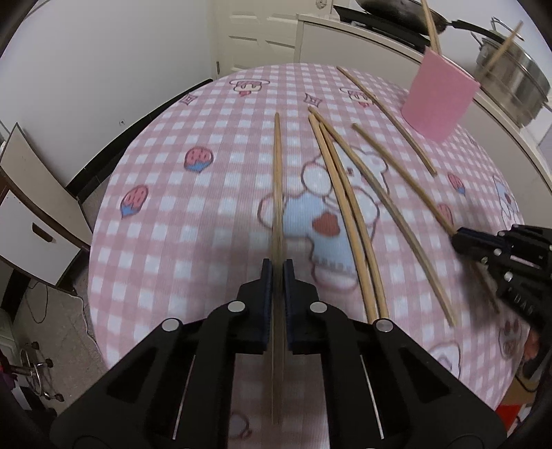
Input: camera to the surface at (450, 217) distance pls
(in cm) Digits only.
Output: 16
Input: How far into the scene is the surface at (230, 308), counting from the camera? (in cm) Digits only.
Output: 7
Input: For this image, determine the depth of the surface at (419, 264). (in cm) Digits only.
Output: 13
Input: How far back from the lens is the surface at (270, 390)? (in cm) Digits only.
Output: 9
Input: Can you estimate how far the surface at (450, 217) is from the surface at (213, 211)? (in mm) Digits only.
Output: 211
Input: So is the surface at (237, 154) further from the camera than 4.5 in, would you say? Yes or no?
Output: Yes
